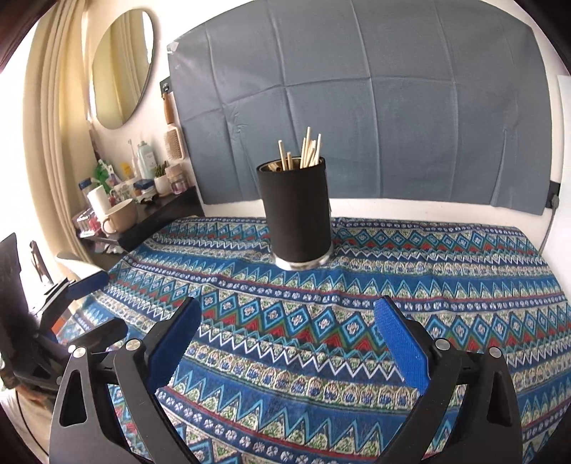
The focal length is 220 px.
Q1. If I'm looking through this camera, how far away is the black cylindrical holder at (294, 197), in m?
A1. about 0.308 metres

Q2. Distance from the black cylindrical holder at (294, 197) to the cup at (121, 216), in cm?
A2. about 48.1 centimetres

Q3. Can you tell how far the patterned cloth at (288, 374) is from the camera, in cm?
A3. about 20.8 centimetres

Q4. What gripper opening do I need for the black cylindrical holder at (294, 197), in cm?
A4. about 10.2 centimetres

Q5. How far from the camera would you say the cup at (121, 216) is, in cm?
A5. about 47.1 centimetres

